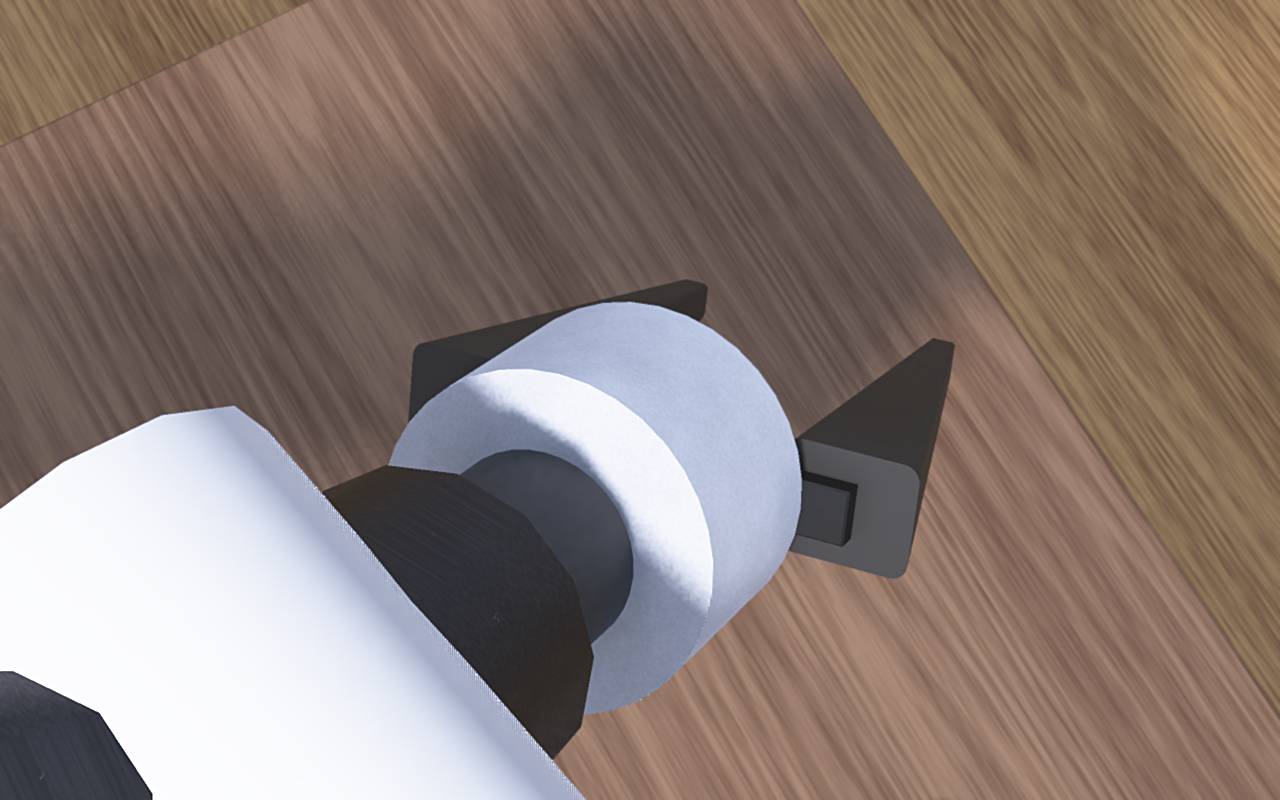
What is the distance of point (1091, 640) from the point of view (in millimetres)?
872

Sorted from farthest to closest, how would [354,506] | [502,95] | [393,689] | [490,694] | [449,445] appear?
[502,95] → [449,445] → [354,506] → [490,694] → [393,689]

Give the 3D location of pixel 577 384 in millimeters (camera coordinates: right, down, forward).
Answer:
(-12, -3, 537)

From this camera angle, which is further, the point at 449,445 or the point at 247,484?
the point at 449,445

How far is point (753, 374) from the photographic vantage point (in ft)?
1.881

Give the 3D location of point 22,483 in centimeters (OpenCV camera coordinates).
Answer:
(-20.2, 2.7, 88.9)

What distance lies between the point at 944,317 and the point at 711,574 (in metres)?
0.393

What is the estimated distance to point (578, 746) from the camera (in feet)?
2.811

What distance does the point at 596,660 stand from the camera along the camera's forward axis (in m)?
0.555

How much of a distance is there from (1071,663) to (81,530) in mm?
504

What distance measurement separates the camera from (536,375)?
0.541 metres

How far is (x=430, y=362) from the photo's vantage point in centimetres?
61.6

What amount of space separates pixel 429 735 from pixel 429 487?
81mm

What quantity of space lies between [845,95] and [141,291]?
25.2cm

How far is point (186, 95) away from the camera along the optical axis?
3.100 ft

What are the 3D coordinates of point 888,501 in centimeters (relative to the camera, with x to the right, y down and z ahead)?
(5.3, 2.2, 57.9)

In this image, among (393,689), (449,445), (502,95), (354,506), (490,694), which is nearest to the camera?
(393,689)

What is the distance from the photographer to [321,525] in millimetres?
445

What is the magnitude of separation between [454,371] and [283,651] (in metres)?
0.201

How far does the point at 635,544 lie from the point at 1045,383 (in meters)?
0.390

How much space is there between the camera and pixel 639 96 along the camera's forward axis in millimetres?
947
